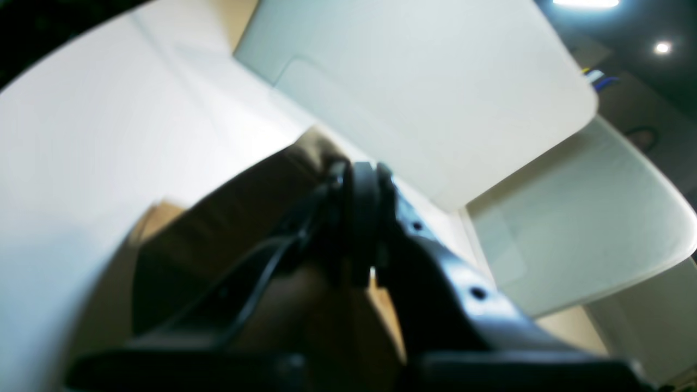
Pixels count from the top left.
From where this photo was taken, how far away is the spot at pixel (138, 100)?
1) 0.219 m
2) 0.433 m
2
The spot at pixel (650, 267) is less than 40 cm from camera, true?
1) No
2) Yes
1
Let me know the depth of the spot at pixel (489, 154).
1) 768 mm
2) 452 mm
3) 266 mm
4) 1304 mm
1
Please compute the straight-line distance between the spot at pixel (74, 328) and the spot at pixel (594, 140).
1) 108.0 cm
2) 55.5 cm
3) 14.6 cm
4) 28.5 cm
1
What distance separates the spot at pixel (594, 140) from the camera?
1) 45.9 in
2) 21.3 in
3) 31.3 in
3
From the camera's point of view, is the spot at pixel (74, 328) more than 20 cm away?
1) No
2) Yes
2
